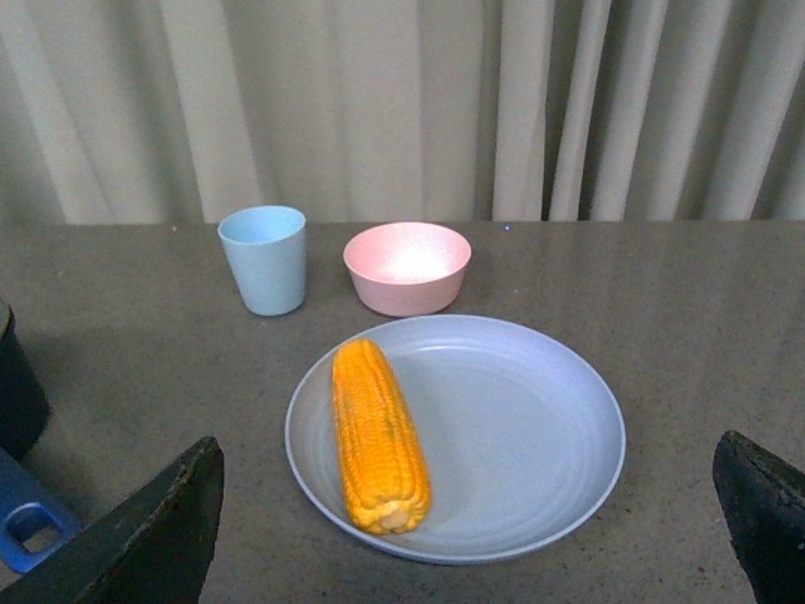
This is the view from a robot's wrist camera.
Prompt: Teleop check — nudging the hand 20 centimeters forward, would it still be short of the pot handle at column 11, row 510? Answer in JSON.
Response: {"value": false}

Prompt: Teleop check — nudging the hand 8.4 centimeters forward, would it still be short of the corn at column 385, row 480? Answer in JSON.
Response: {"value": true}

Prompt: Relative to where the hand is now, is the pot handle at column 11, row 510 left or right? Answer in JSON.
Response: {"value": "left"}

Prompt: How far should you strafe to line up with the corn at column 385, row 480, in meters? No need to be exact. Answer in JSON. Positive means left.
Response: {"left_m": 0.03}

